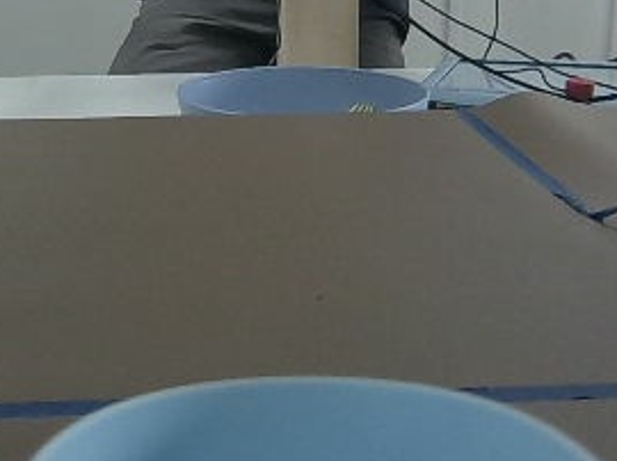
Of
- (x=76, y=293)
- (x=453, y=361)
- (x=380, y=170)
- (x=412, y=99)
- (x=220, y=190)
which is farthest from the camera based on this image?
(x=412, y=99)

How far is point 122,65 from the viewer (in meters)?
1.494

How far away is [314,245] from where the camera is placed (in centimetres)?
48.4

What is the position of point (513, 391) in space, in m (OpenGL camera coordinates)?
(0.066, -0.052, -0.361)

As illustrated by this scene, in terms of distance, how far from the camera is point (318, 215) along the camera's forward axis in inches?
20.67

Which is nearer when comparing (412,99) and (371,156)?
(371,156)

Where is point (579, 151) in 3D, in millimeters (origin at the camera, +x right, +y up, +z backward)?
(159, 47, -639)

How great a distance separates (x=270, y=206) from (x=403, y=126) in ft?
0.621

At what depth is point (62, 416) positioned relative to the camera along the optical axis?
0.336 metres

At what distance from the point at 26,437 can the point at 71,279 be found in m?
0.124

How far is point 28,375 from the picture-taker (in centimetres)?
36.2

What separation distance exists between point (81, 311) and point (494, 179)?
0.265 meters

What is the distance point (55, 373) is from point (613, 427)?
180mm

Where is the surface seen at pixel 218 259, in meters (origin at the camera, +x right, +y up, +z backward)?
(-0.040, -0.012, -0.466)

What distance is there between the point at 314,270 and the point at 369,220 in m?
0.071

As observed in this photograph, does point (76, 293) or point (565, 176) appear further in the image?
point (565, 176)

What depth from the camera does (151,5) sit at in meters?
1.567

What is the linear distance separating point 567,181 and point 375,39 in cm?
107.3

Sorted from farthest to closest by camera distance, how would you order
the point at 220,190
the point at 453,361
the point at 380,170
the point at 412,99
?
the point at 412,99
the point at 380,170
the point at 220,190
the point at 453,361

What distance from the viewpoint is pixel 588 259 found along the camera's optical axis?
47.5 cm

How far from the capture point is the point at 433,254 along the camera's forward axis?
0.477 m

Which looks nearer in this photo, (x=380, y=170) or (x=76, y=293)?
(x=76, y=293)

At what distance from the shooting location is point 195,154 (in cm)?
62.5
